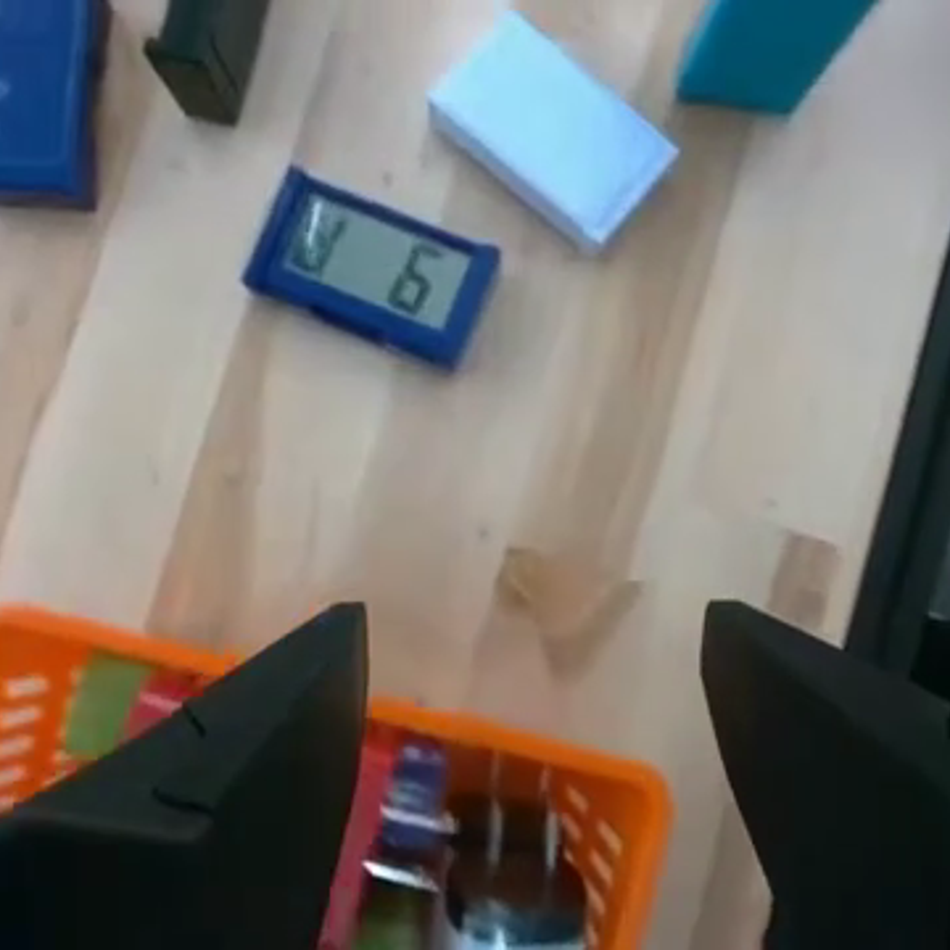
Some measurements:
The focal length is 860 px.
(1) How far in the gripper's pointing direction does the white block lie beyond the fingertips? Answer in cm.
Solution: 14.5 centimeters
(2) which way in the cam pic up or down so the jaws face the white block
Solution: up
